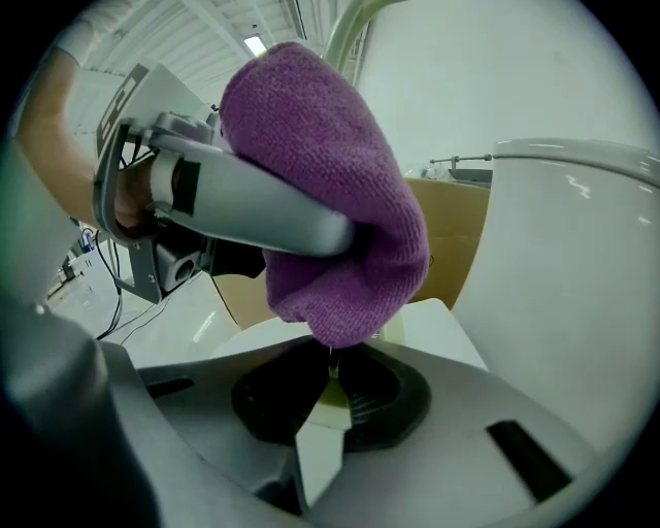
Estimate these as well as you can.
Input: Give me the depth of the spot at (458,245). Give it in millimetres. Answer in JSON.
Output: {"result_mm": 329}
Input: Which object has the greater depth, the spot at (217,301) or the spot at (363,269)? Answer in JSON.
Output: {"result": "spot at (217,301)"}
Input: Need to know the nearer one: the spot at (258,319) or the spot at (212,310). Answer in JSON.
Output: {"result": "spot at (258,319)"}
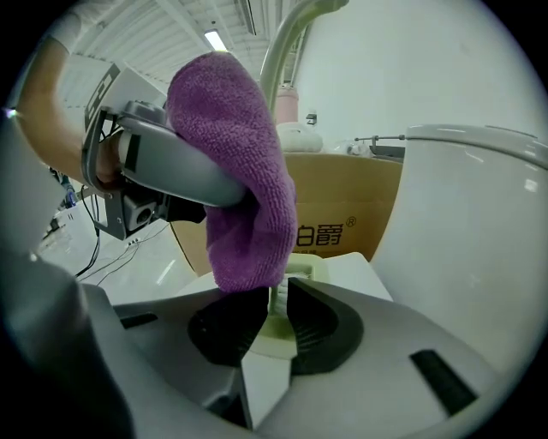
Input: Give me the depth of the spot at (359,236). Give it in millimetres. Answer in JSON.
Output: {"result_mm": 386}
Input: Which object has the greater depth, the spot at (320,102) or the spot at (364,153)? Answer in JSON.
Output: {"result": "spot at (320,102)"}
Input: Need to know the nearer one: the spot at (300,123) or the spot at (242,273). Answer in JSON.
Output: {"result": "spot at (242,273)"}
